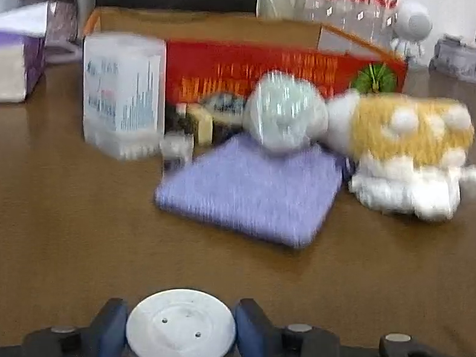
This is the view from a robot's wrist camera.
<question>An arrow drawn on the photo from the shiny wrapped packet at (283, 116) to the white figurine points which way horizontally, right or left?</question>
<answer>right</answer>
<question>If a bug swapped left and right in a detector, which object would it wrongly call the left one, the white figurine or the shiny wrapped packet at (283, 116)?</question>
<answer>the white figurine</answer>
<question>If both were identical tools, which would look smaller to this wrist camera, the white figurine or the shiny wrapped packet at (283, 116)?</question>
<answer>the white figurine</answer>
